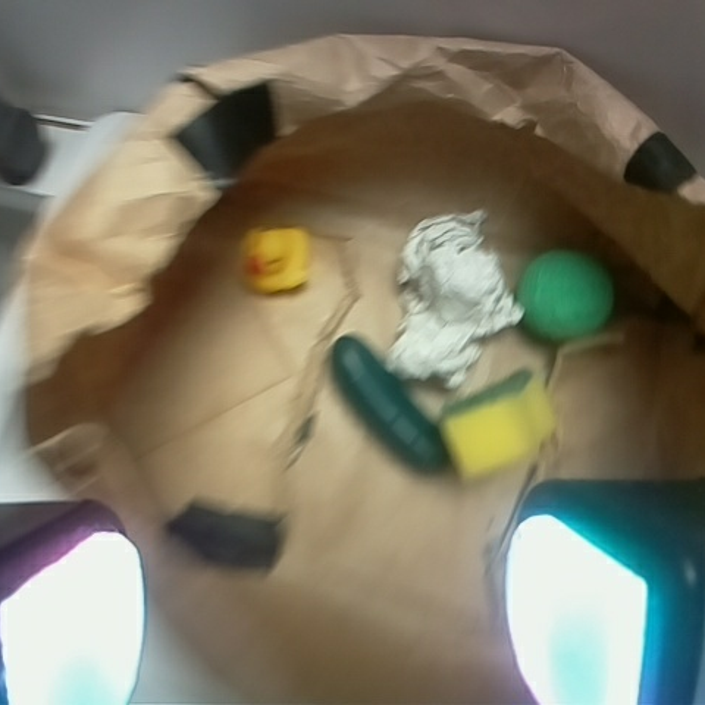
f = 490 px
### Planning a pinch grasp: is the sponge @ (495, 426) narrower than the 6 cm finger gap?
yes

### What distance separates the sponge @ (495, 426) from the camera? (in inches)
7.1 in or so.

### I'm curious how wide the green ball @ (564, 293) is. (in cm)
Approximately 3.9 cm.

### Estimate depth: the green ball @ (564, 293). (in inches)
Somewhere near 7.9 in.

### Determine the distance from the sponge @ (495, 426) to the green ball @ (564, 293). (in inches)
~2.7 in

